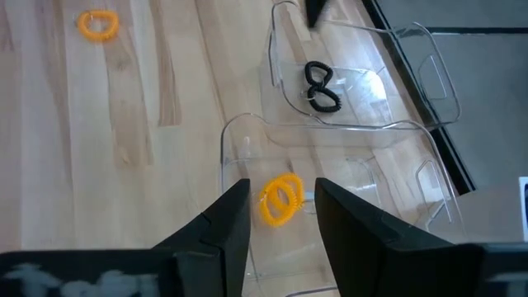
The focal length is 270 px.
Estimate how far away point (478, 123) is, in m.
1.851
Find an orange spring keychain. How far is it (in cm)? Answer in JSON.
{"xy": [281, 199], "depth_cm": 34.1}
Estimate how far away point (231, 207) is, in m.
0.079
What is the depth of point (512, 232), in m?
0.267
